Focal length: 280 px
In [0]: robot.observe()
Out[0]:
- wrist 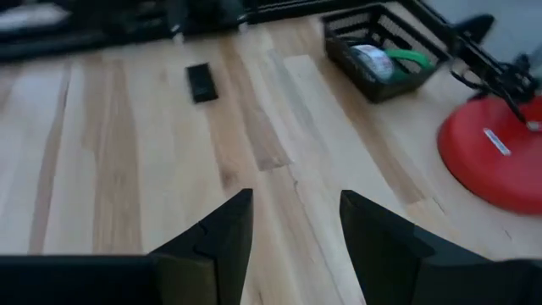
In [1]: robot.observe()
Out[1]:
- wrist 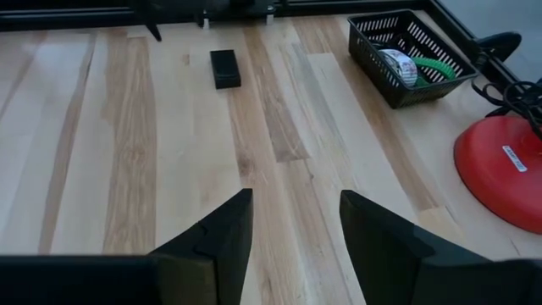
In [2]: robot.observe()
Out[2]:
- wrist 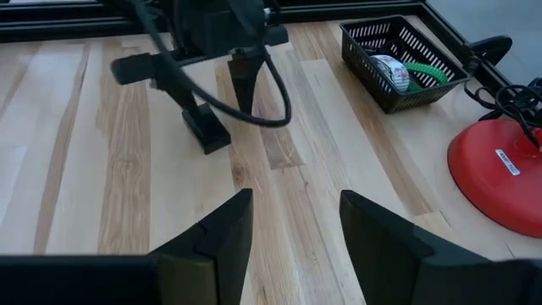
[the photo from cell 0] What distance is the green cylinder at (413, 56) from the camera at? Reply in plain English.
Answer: About 359 millimeters.
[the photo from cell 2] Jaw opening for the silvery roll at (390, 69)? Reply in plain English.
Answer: Around 25 millimeters, I'd say.
